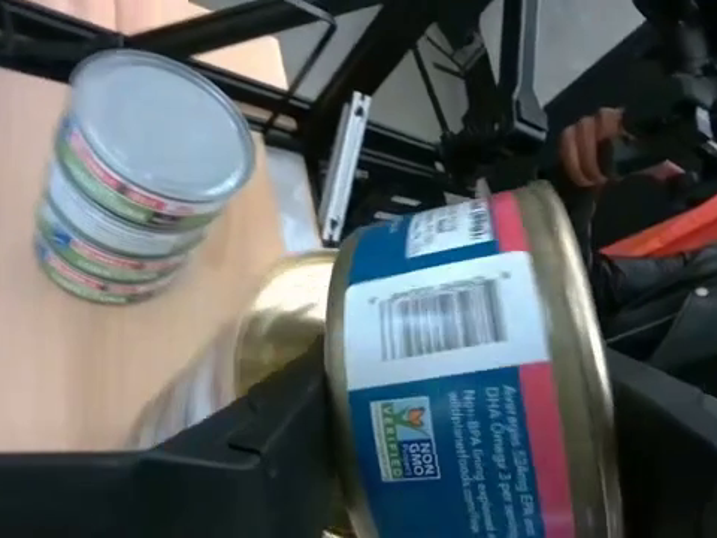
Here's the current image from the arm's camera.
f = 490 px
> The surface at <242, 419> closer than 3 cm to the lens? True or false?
false
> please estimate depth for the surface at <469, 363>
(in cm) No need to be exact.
Relative to the camera, the surface at <469, 363> sits at a depth of 7 cm.
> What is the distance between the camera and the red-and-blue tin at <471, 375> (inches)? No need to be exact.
The red-and-blue tin at <471, 375> has a depth from the camera of 3 in.
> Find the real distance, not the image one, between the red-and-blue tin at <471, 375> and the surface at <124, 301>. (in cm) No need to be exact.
The 3D distance between the red-and-blue tin at <471, 375> and the surface at <124, 301> comes to 26 cm.
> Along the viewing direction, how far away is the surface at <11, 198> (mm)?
In this image, the depth of the surface at <11, 198> is roughly 289 mm.
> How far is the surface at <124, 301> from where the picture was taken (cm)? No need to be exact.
The camera is separated from the surface at <124, 301> by 29 cm.
